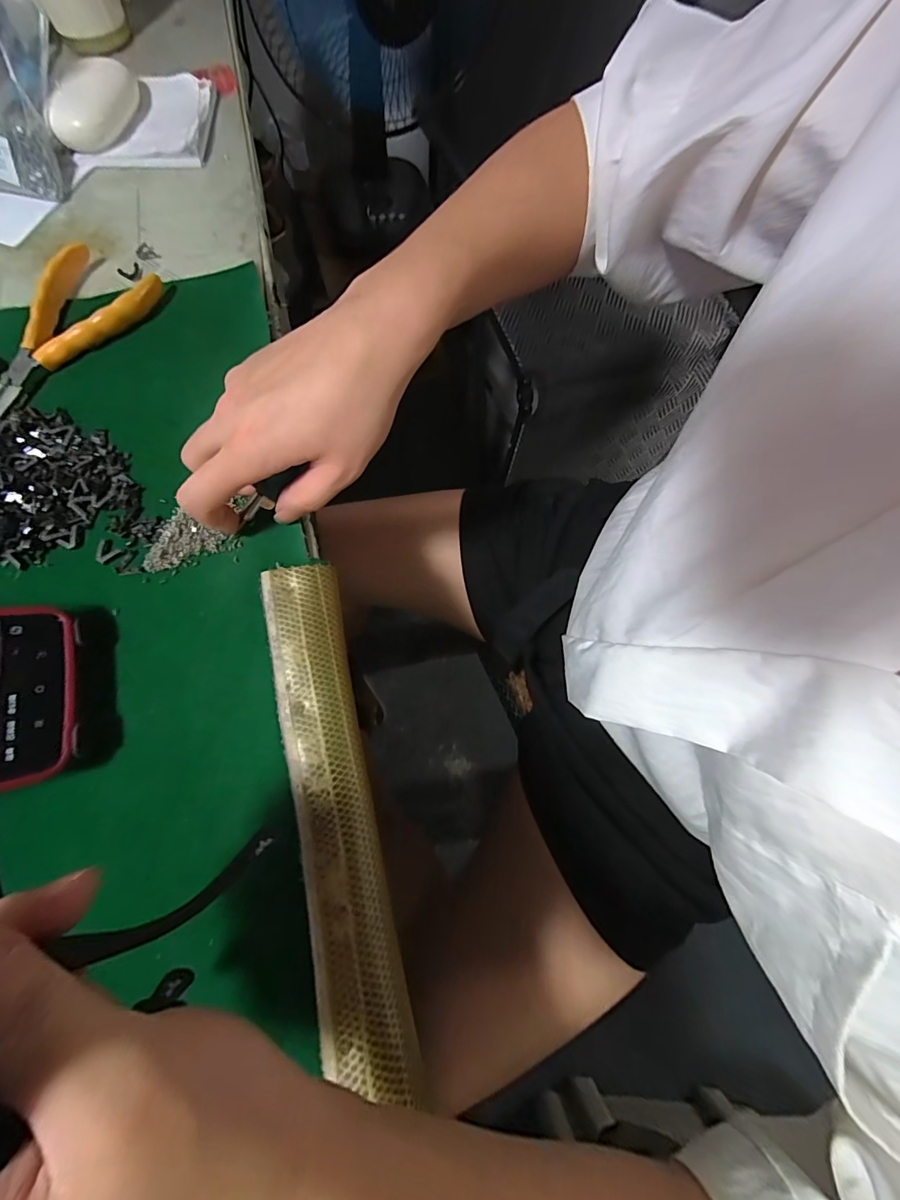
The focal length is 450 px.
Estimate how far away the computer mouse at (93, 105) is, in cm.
38.5
